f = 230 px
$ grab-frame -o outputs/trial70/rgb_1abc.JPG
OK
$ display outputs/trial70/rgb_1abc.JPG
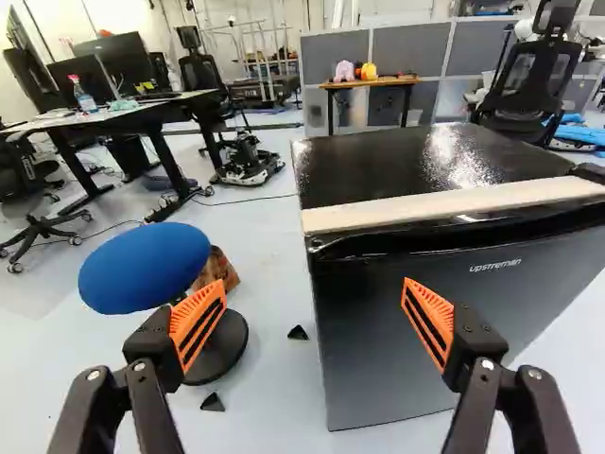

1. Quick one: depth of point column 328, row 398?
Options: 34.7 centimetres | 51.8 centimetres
51.8 centimetres
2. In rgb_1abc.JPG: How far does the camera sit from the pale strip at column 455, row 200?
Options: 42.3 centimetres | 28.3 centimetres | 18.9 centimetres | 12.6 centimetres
28.3 centimetres
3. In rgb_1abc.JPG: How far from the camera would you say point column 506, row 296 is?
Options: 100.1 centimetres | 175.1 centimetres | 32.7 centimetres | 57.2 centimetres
32.7 centimetres
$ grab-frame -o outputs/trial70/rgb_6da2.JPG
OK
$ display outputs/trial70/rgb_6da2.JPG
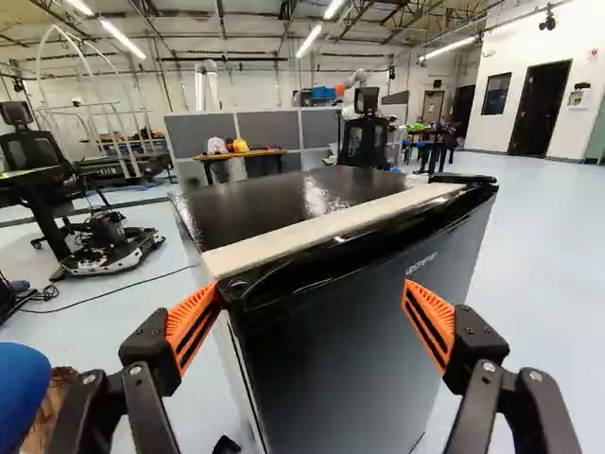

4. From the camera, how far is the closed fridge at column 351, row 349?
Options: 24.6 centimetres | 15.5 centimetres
24.6 centimetres
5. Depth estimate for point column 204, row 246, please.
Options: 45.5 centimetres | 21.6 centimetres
21.6 centimetres
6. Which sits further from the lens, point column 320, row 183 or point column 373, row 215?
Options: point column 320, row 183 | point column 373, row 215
point column 320, row 183
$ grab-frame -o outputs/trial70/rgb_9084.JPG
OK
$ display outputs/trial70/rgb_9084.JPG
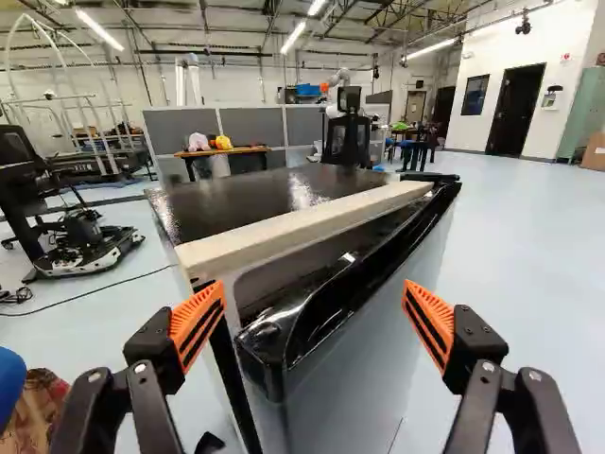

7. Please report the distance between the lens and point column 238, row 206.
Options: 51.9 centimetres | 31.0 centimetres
31.0 centimetres
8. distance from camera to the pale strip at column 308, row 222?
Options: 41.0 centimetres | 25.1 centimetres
25.1 centimetres
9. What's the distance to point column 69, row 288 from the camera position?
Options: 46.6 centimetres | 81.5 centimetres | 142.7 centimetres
142.7 centimetres
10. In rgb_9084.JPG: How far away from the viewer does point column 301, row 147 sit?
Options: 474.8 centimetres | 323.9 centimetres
323.9 centimetres
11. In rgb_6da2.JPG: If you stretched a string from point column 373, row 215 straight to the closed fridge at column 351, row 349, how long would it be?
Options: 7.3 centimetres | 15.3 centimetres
15.3 centimetres
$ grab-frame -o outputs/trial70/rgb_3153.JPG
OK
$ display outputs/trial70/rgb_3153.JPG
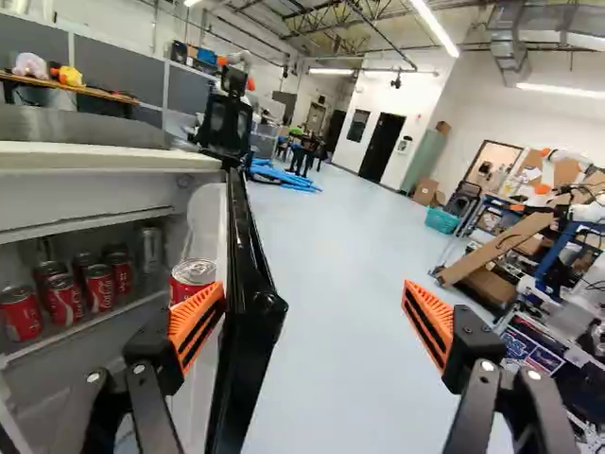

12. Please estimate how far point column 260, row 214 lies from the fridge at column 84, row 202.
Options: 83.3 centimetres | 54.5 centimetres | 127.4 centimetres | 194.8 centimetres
194.8 centimetres
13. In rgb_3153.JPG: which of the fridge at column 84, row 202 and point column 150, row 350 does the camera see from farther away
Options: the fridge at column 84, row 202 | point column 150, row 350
the fridge at column 84, row 202
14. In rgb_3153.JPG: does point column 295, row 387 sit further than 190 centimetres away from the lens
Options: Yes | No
No
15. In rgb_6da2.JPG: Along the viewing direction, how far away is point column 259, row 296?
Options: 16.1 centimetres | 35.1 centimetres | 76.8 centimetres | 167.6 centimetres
16.1 centimetres
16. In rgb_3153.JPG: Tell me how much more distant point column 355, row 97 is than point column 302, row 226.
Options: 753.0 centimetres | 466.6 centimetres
466.6 centimetres
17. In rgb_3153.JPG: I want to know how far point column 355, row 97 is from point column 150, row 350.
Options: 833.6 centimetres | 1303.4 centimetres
833.6 centimetres
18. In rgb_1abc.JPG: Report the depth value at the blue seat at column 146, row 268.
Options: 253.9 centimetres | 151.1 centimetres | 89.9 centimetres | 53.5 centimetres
53.5 centimetres
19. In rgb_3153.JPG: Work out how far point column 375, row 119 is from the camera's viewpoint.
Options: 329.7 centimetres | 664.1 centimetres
664.1 centimetres
